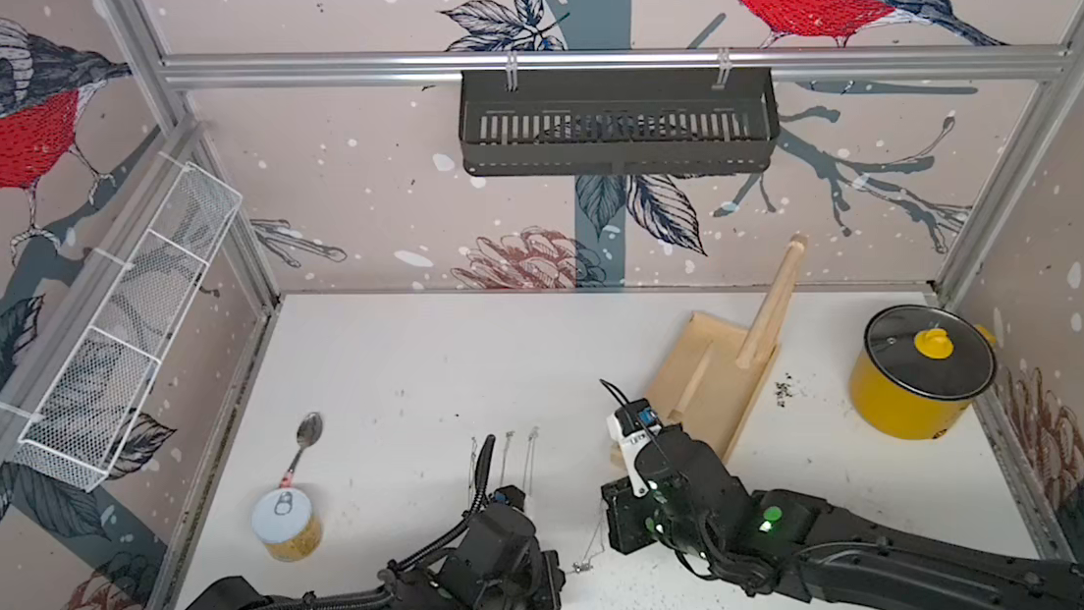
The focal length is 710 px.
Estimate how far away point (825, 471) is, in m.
0.999
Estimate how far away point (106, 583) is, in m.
0.868
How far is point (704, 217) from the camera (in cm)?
116.5
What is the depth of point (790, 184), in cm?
111.5
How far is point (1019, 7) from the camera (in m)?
0.901
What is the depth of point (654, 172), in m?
1.116
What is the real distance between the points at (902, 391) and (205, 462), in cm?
100.8
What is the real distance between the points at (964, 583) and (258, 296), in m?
1.135
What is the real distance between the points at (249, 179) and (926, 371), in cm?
102.4
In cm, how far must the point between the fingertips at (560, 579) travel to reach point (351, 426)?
39.2
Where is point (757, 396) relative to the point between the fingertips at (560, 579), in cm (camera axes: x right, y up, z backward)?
29.4, 21.9, -17.4
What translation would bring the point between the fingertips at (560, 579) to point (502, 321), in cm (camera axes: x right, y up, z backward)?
-10.3, 33.7, -32.5
